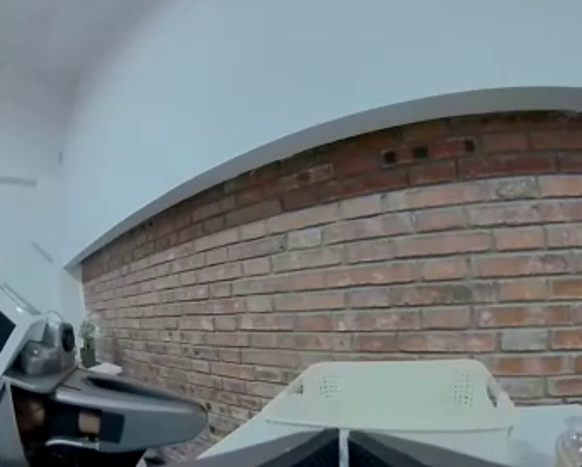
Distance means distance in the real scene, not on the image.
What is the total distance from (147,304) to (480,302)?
1.34m

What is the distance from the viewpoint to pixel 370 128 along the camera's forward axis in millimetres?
593

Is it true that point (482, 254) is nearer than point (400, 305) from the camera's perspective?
Yes

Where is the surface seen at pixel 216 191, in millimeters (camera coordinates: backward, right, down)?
(-943, -258, -150)

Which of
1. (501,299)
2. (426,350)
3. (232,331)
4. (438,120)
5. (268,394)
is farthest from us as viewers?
(232,331)

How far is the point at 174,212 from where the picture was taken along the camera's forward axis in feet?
3.55

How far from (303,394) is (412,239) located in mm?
419

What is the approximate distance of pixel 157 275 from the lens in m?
1.13

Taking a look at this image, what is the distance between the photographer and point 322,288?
26.45 inches

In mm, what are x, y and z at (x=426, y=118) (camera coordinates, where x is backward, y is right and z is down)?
(-532, 285, -273)

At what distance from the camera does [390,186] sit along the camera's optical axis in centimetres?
60.8

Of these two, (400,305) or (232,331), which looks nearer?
(400,305)

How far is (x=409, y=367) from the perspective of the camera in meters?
0.42

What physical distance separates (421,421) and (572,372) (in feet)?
1.25

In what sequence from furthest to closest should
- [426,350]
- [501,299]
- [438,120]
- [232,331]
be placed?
1. [232,331]
2. [438,120]
3. [426,350]
4. [501,299]

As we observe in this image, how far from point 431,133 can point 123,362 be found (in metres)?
1.85

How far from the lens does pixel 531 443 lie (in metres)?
0.22

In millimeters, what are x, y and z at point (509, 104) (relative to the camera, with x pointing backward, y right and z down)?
(-419, 423, -301)

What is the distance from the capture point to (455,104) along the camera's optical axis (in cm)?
46.6

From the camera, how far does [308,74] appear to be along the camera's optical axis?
61.8cm

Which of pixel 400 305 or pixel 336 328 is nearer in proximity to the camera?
pixel 400 305

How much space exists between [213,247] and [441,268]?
73.5cm

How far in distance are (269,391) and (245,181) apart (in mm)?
679
